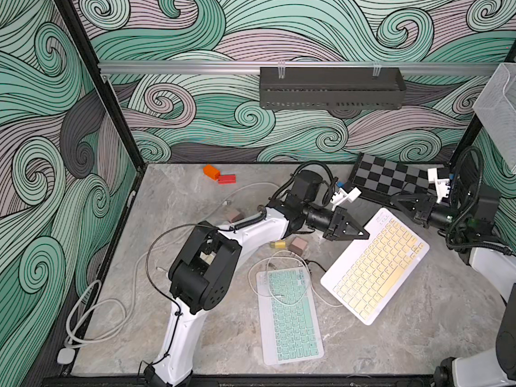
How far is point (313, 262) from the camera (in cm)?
97.8
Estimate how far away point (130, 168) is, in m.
1.23
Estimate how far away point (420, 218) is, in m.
0.75
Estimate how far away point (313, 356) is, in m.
0.81
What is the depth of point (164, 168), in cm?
123.3
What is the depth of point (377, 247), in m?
0.80
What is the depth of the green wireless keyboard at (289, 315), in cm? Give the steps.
Physical span ~ 14.8 cm
Edges: (261, 318), (317, 312)
Span in the image = sqrt((317 - 261)**2 + (318 - 312)**2) = 56 px
Focal length ~ 330 px
Depth = focal length * physical span / span in the image = 330 * 14.8 / 56 = 87.2 cm
